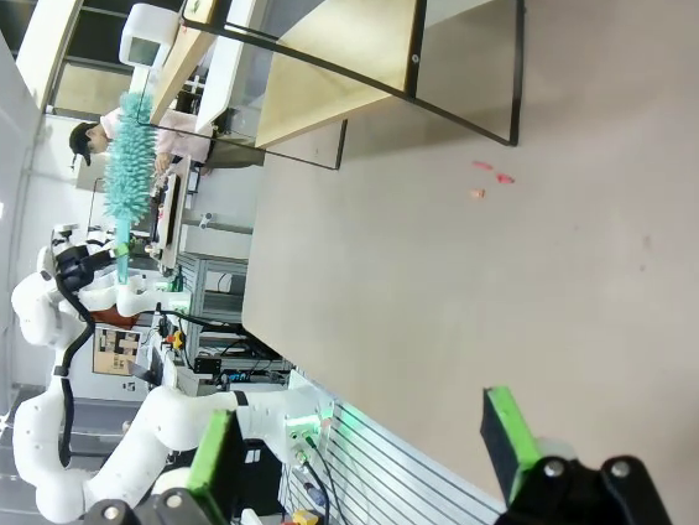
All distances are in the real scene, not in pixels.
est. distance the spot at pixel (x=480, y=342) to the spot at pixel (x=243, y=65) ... 156.6 cm
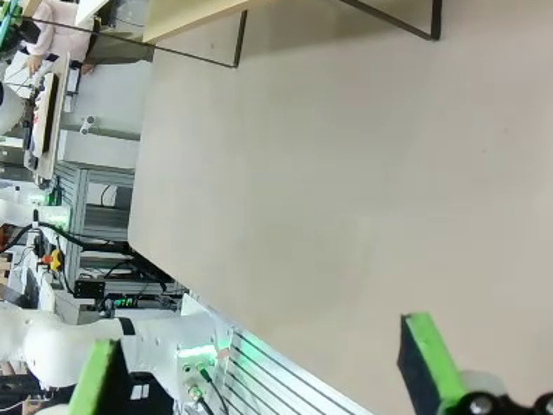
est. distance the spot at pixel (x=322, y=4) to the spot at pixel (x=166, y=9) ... 20.4 cm
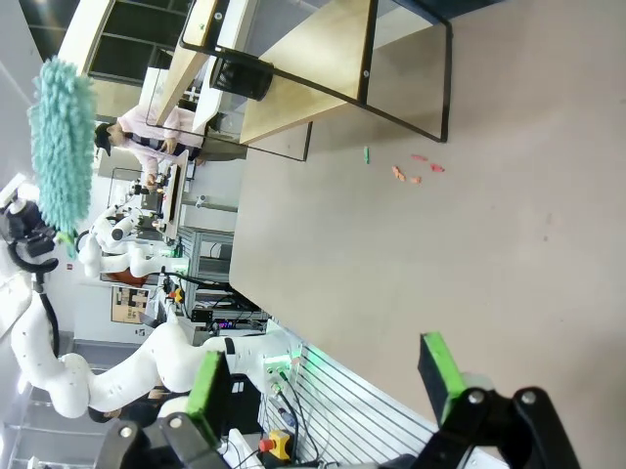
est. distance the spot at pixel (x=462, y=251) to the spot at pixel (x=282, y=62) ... 43.8 cm
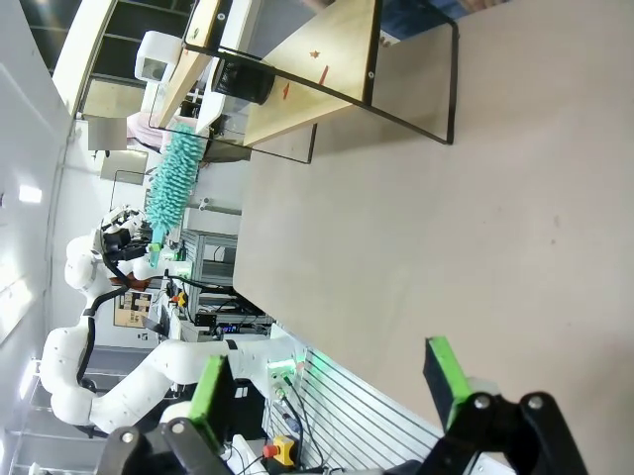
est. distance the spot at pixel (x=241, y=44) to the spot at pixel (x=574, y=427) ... 188.4 cm
